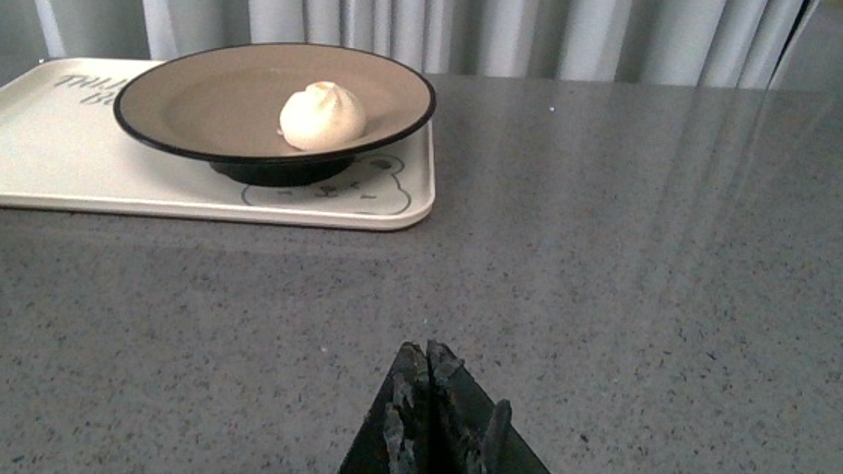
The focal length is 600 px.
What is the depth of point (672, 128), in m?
0.545
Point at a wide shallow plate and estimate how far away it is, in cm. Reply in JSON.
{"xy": [208, 104], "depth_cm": 47.2}
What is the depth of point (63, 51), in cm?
63.8
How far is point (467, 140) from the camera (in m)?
0.511
